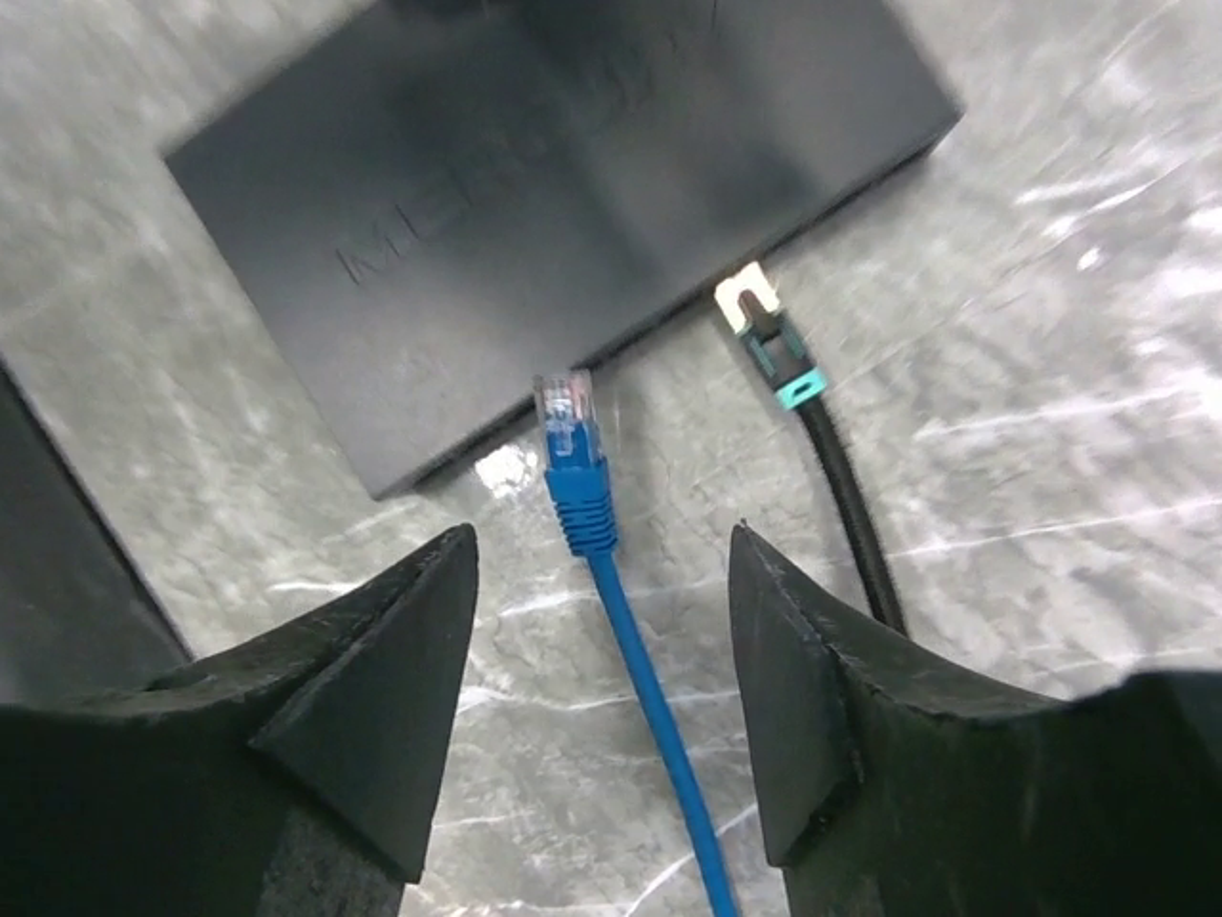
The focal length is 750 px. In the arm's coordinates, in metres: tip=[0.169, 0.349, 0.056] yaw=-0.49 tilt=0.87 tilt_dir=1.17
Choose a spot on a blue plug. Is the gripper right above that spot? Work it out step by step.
Blue plug: pixel (569, 449)
Spot straight below the gripper: (613, 534)
Offset right in the picture ≈ -0.009 m
Offset up in the picture ≈ 0.019 m
Picture right, in the arm's axes = (cos(yaw), sin(yaw)) = (cos(-0.49), sin(-0.49)) = (0.882, -0.471)
Picture up, in the arm's axes = (-sin(yaw), cos(yaw)) = (0.471, 0.882)
Move = offset right × picture right + offset up × picture up = -0.009 × (0.882, -0.471) + 0.019 × (0.471, 0.882) = (0.001, 0.021) m
Target = tip + move = (0.169, 0.349) + (0.001, 0.021) = (0.170, 0.370) m
Distance to move = √(0.001² + 0.021²) = 0.021 m
Lined up (within 0.02 m)? 0.021 ≥ 0.02, so no
